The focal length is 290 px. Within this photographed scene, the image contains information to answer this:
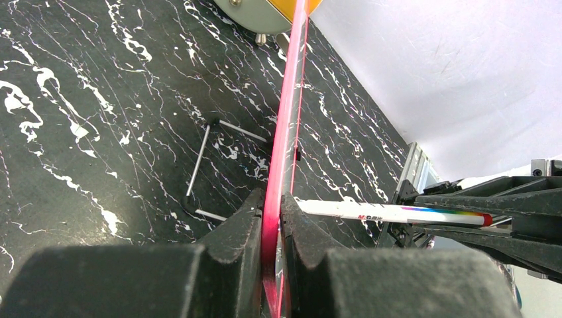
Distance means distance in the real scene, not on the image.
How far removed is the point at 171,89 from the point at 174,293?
0.43 m

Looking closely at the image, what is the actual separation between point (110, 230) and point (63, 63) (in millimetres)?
209

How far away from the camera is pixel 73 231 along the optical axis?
0.28 meters

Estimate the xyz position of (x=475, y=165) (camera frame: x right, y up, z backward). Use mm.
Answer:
(579, -12, -821)

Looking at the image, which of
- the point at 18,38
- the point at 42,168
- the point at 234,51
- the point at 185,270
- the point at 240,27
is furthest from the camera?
the point at 240,27

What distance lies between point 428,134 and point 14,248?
2.988 feet

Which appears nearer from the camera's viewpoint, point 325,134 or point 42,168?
point 42,168

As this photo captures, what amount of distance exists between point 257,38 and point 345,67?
32.4 centimetres

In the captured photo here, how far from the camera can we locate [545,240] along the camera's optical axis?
159mm

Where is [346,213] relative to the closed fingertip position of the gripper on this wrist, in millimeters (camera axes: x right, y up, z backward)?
(43, -12, -15)

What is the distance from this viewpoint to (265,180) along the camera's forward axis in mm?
459

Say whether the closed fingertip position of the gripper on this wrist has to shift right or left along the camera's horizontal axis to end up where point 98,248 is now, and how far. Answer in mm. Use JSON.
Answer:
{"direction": "left", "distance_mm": 19}

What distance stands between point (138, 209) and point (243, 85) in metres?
0.29

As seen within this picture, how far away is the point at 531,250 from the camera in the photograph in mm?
151

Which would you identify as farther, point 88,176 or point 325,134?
point 325,134

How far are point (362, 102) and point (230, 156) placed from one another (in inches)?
18.97

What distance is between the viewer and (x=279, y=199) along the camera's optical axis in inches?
4.55

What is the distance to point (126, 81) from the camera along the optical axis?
1.238ft

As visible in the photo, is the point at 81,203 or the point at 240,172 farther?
the point at 240,172

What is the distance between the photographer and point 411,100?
0.80 meters

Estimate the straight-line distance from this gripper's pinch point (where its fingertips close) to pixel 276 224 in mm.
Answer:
40

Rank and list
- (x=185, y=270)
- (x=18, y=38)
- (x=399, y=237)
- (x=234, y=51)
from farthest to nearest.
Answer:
1. (x=399, y=237)
2. (x=234, y=51)
3. (x=18, y=38)
4. (x=185, y=270)

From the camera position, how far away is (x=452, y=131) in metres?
0.80

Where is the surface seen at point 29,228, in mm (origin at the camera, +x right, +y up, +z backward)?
(-227, -61, -261)

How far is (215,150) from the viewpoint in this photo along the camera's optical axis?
0.42m

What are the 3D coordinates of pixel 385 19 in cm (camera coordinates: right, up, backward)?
(28.3, 36.7, -73.2)

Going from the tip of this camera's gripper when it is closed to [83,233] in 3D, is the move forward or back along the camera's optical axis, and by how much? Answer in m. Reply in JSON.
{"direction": "forward", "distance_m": 0.134}
